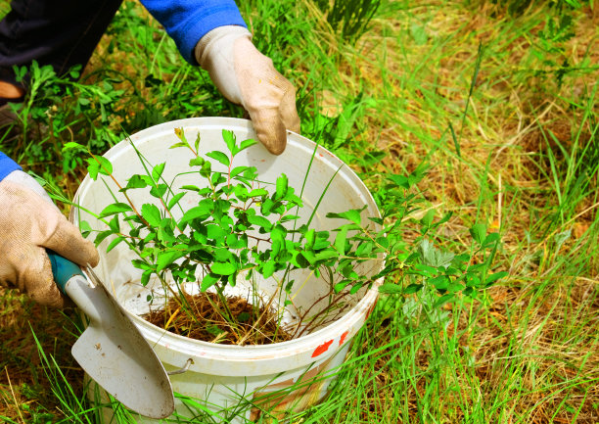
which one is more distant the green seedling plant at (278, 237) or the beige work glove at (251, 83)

the beige work glove

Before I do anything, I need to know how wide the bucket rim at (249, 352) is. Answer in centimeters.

around 24.8cm

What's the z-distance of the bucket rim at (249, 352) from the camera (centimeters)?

around 75.3cm

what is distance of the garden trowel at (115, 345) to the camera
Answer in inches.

around 30.6in

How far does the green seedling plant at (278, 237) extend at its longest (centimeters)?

around 40.3cm

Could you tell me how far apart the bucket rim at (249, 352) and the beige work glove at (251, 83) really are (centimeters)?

around 33.8cm

